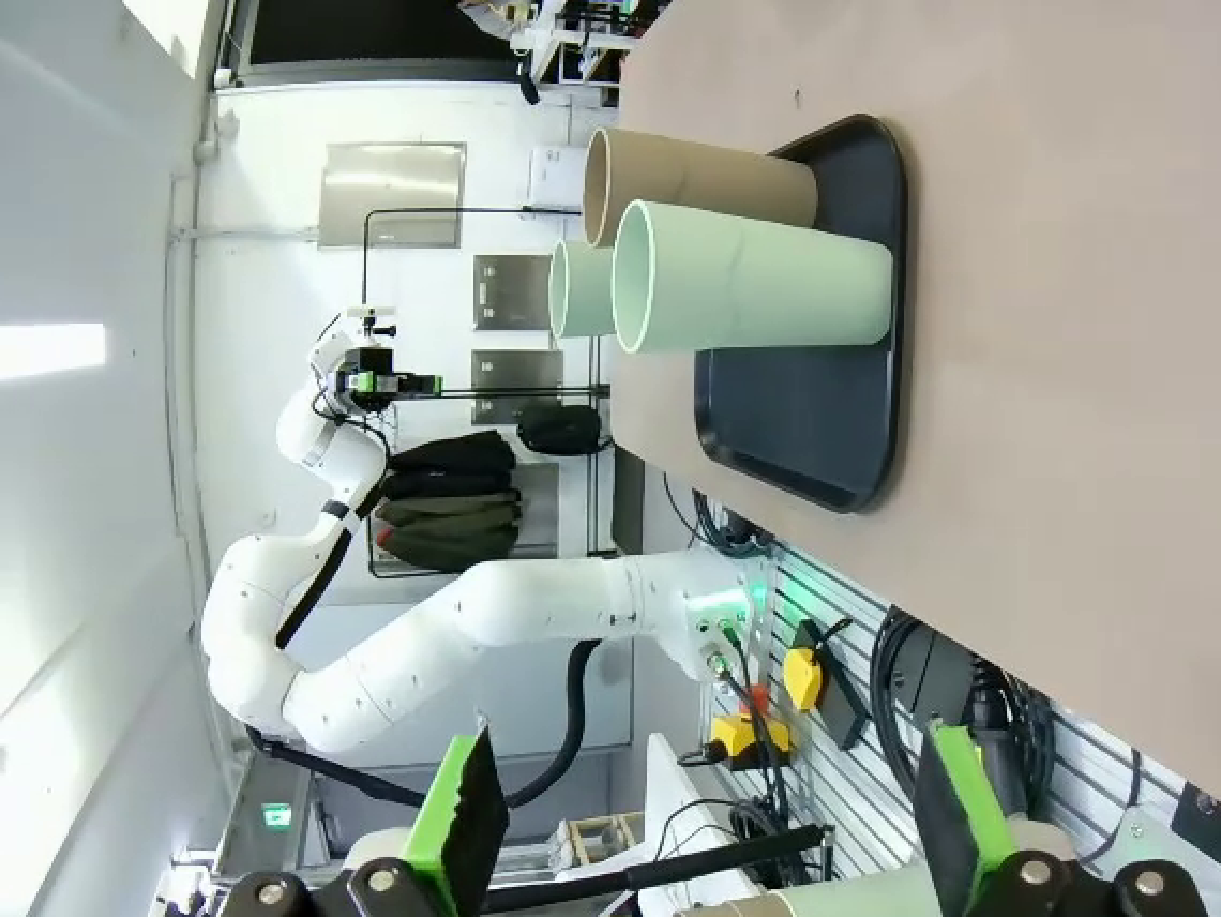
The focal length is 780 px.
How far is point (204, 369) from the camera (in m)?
3.692
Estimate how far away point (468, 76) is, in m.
3.786
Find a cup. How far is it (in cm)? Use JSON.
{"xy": [630, 168], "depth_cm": 46.2}
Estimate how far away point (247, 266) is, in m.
3.641
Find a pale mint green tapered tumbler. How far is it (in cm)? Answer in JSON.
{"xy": [701, 277], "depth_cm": 39.0}
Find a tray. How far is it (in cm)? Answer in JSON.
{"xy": [810, 431], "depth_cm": 56.5}
